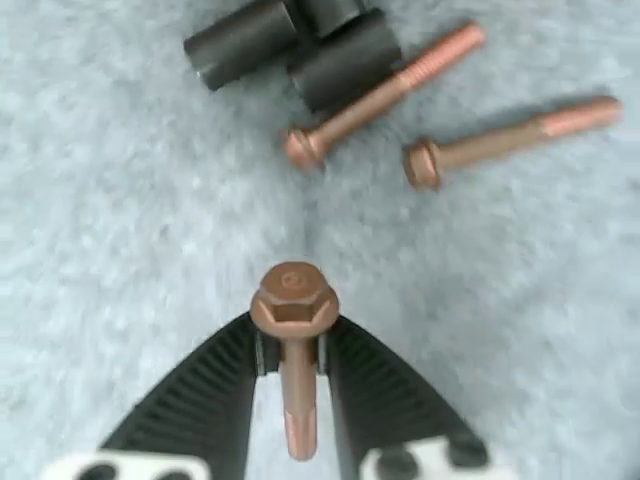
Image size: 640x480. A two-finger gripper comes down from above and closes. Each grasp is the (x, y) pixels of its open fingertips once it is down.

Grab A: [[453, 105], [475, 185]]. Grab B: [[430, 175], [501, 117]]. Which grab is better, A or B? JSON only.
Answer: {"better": "A", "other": "too_narrow"}

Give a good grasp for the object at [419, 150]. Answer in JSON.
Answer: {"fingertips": [[489, 95], [493, 189]]}

